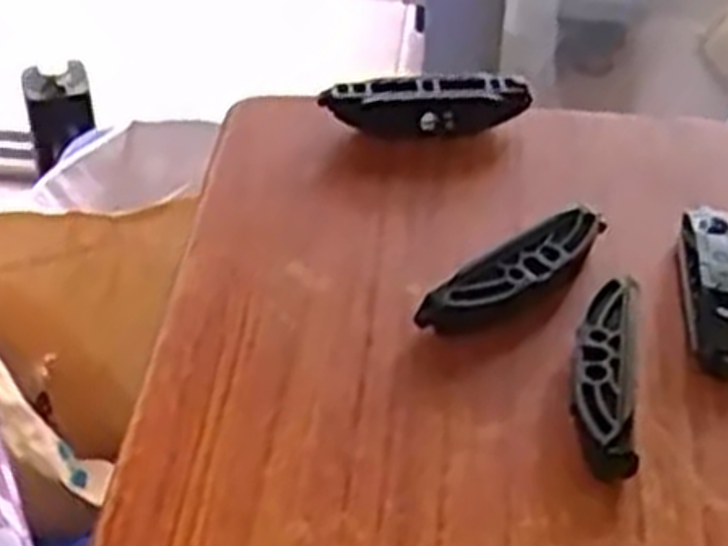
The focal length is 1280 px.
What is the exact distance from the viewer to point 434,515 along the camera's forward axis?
1.242 feet

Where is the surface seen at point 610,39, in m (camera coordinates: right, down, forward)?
(0.272, -0.259, 1.435)

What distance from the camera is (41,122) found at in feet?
3.863

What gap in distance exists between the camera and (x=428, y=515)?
0.379 m

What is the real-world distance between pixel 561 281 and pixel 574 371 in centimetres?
4.2

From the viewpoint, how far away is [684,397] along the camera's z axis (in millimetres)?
415

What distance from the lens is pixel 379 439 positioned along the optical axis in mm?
401

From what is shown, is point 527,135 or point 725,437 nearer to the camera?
point 725,437

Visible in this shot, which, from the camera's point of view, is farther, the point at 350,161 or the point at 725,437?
the point at 350,161

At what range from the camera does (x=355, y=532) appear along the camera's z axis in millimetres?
374

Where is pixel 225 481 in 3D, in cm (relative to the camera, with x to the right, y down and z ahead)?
(-4.2, 6.3, 38.5)

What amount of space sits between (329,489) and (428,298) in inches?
2.98

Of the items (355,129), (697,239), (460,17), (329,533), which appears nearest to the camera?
(329,533)

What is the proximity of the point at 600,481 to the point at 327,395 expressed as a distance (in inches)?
3.46

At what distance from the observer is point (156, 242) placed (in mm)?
771

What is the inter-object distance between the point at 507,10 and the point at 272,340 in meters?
0.952

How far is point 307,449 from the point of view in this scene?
396 millimetres

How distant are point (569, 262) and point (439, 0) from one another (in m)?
0.893

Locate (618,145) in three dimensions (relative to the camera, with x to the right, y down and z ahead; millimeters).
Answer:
(98, -50, 503)

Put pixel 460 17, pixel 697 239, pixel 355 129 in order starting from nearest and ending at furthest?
pixel 697 239, pixel 355 129, pixel 460 17

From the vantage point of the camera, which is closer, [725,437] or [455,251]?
[725,437]

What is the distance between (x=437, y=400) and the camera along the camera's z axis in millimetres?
409

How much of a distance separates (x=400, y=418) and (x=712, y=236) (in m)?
0.126
